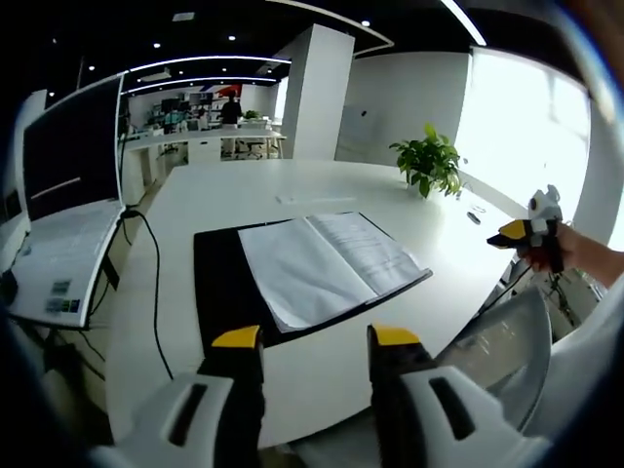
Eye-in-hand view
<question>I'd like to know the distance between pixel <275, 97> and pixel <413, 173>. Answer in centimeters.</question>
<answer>It comes to 720.2 centimeters.</answer>
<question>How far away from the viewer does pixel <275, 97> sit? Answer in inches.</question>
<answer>240.6 inches or so.</answer>
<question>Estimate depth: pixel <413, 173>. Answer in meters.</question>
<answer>Maybe 0.887 meters.</answer>
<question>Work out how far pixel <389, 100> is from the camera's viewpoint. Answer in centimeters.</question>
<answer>262.9 centimeters.</answer>
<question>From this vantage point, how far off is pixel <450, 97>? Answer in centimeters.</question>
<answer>I'd say 178.2 centimeters.</answer>
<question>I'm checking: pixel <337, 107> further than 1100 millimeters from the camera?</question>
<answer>Yes.</answer>
